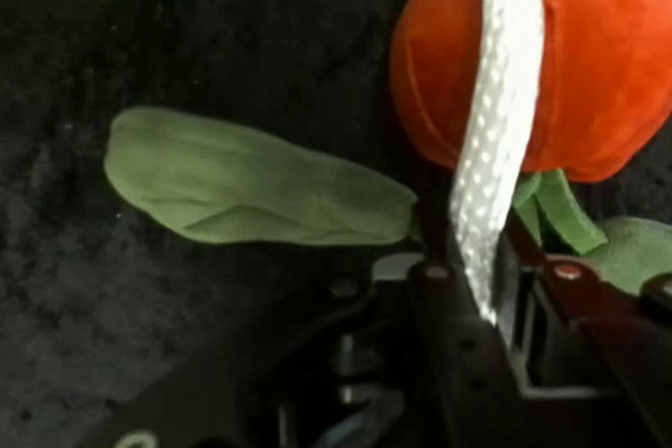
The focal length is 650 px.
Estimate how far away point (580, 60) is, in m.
0.170
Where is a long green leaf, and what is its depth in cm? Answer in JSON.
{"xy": [257, 183], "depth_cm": 18.5}
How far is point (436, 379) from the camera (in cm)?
9.0
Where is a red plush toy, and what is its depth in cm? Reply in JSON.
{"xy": [602, 61], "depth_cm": 17.0}
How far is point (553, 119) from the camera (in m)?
0.175
